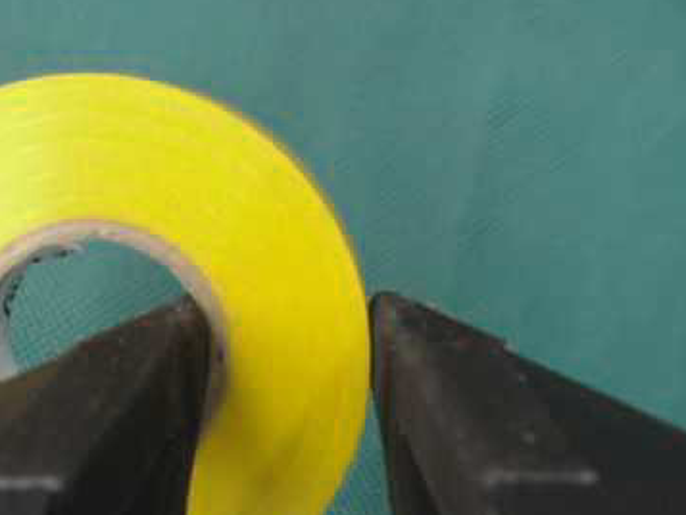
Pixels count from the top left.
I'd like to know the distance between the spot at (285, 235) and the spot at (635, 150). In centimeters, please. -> 12 cm.
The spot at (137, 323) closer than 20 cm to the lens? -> Yes.
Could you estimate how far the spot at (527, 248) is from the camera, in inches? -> 9 in.
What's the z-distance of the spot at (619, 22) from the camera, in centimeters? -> 25 cm.
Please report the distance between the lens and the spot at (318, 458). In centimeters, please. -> 15 cm.
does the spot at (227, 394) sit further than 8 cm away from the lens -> Yes.
